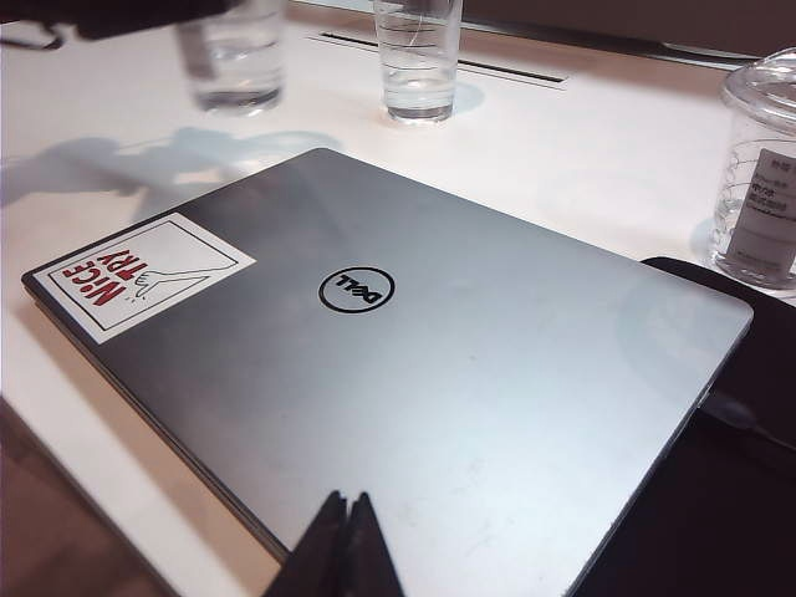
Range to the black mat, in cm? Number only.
20.7
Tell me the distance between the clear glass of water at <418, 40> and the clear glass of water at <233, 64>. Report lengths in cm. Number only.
17.4
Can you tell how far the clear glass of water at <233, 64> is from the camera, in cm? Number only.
38.1
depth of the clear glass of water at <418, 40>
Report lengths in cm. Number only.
48.2
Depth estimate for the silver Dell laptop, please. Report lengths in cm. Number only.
23.6
